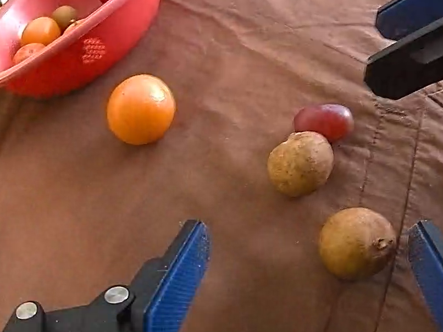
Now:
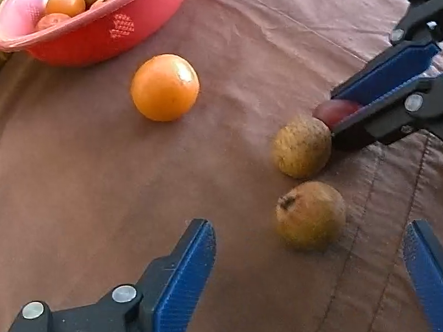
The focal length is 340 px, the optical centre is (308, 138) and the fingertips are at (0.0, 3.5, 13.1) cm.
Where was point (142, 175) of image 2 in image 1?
[128, 201]
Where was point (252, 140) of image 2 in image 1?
[235, 155]
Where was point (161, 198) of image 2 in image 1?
[149, 223]
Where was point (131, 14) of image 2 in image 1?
[102, 36]
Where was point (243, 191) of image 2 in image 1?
[232, 209]
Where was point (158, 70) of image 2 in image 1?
[130, 92]
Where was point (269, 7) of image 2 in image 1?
[243, 10]
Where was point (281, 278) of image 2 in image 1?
[279, 298]
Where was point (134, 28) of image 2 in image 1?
[106, 51]
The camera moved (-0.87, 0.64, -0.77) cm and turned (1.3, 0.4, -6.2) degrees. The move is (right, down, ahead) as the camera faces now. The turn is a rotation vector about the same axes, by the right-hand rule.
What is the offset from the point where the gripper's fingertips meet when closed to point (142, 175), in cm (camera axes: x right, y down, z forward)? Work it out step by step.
In image 1: (128, 201)
Lens distortion: too large to triangulate
Depth ≈ 15.3 cm
Right of the camera ≈ -8.2 cm
Down from the camera ≈ 1.8 cm
Offset = (right, down, depth) − fingertips = (-8.2, 1.8, 15.3) − (0.0, 3.5, 13.1) = (-8.2, -1.7, 2.2) cm
Is that point where the fingertips would close? no
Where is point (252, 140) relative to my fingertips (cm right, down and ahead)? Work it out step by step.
In image 1: (235, 155)
Lens distortion: small
Corrected for the turn = (235, 155) rotated by (-1.3, -0.4, 6.2) degrees = (231, 155)
Disparity in x = 231 − 252 = -21 px
Pixels from centre = 231 − 308 = -77 px
Depth = (focal length × move right − pixels from centre × move ahead) ÷ disparity = (340 × (-0.87) − (-77) × (-0.77)) ÷ (-21) = (-295.8 − 59.29) ÷ (-21) = -355.09 ÷ (-21) = 16.9 cm
Right of the camera = (x − centre x) × depth ÷ focal length = (252 − 308) × 16.9 ÷ 340 = -2.8 cm
Down from the camera = (y − centre y) × depth ÷ focal length = (140 − 138) × 16.9 ÷ 340 = 0.1 cm
Offset = (right, down, depth) − fingertips = (-2.8, 0.1, 16.9) − (0.0, 3.5, 13.1) = (-2.8, -3.4, 3.8) cm
Is that point where the fingertips would close? no
